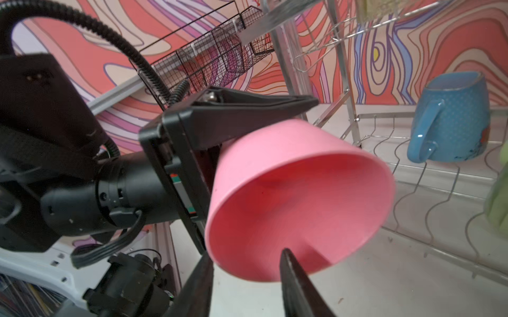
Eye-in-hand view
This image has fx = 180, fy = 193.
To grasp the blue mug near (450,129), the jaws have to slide right.
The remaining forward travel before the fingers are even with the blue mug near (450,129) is 6.7 in.
